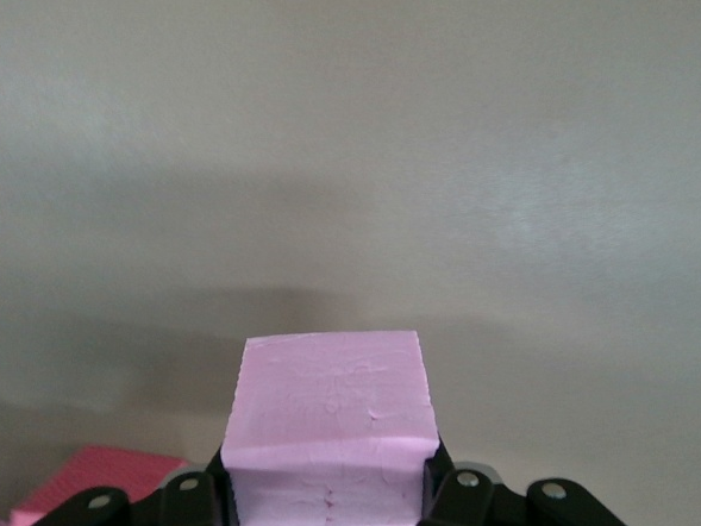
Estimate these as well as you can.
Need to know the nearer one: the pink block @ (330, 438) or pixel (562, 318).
the pink block @ (330, 438)
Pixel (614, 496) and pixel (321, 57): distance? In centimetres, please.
approx. 30.7 centimeters
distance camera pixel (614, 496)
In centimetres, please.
approx. 27.1 centimeters
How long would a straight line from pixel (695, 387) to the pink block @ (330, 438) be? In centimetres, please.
approx. 25.0 centimeters
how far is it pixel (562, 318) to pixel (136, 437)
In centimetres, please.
approx. 25.5 centimeters
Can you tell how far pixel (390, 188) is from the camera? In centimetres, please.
approx. 25.1 centimeters
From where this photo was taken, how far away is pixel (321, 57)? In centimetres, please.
approx. 24.3 centimeters
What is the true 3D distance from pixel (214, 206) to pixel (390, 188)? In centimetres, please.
approx. 9.6 centimeters
